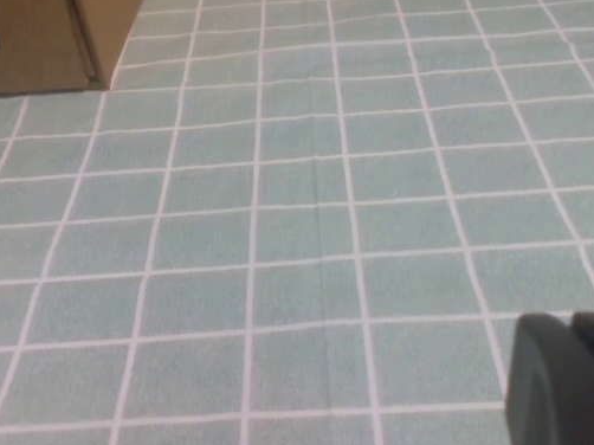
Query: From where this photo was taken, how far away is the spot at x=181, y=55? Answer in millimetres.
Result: around 478 millimetres
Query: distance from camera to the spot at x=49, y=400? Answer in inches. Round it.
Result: around 11 inches
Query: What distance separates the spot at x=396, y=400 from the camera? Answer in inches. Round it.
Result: around 10 inches
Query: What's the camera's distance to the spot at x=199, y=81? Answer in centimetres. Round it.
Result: around 45 centimetres
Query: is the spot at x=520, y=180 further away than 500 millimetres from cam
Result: no
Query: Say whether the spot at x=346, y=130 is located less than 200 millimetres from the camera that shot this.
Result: no
